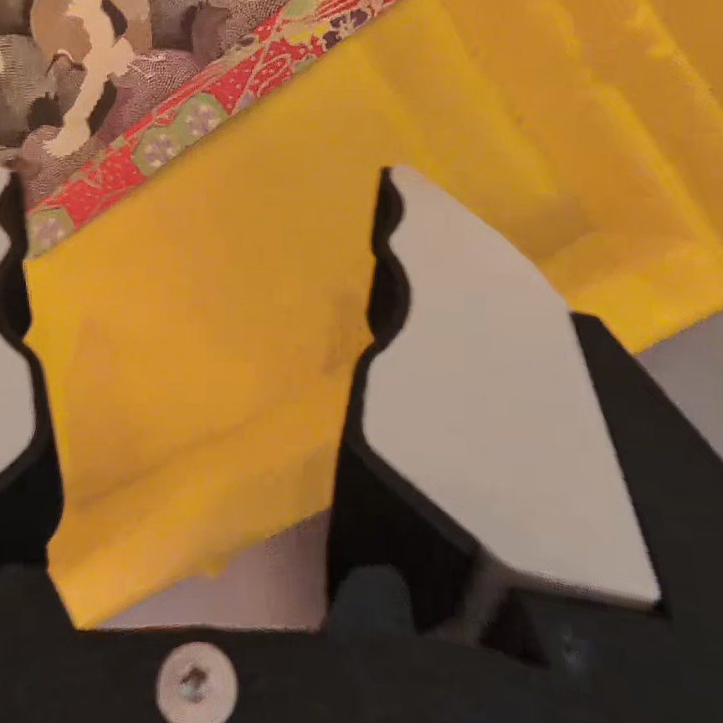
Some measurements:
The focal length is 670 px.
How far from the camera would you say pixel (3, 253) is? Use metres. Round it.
0.09 m
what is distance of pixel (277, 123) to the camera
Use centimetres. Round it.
20 cm
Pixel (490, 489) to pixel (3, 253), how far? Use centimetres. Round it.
7 cm
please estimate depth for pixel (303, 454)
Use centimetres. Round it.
18 cm
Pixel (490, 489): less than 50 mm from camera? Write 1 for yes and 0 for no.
0
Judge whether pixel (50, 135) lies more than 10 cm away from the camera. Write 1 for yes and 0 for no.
1
